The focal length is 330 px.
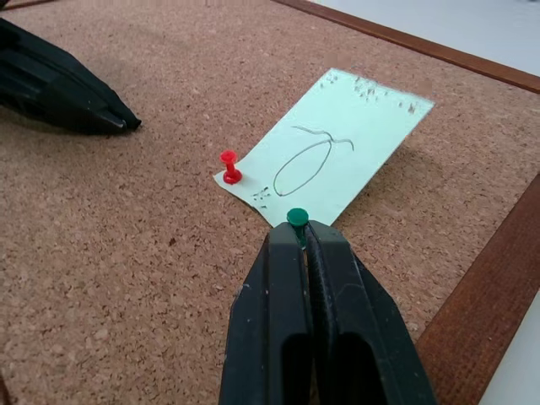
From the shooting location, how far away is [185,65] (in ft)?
0.660

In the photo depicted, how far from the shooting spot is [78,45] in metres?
0.219

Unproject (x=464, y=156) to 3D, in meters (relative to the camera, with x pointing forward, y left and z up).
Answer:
(0.145, -0.088, 0.021)

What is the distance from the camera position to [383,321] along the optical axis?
63mm

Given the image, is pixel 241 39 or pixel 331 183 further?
pixel 241 39

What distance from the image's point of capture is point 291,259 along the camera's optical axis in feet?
0.253

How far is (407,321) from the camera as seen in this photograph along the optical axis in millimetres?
95

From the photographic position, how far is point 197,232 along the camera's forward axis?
116mm

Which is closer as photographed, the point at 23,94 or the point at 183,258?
the point at 183,258

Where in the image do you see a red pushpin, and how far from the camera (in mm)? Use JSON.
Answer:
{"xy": [232, 177], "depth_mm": 133}

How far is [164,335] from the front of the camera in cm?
9.2

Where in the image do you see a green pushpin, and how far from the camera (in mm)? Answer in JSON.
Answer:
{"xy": [297, 218], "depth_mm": 104}

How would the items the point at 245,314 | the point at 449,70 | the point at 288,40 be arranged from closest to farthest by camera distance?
the point at 245,314, the point at 449,70, the point at 288,40

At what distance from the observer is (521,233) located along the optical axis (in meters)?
0.116

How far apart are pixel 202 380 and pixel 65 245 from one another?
0.219 ft

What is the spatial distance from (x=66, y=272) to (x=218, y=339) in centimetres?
5.4

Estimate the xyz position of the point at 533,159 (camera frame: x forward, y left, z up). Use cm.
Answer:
(14.5, -11.8, 1.9)
